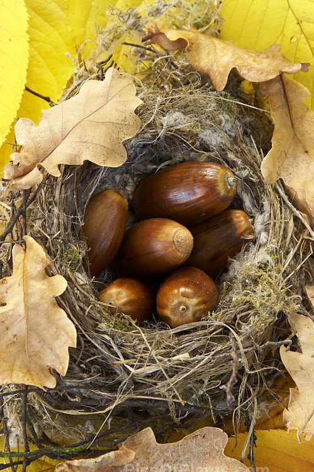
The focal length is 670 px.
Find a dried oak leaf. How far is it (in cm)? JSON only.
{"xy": [221, 55], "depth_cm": 20.4}
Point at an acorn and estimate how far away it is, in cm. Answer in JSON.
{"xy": [185, 192], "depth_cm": 21.7}
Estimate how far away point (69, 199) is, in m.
0.208
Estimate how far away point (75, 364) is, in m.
0.191
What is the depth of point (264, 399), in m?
0.209
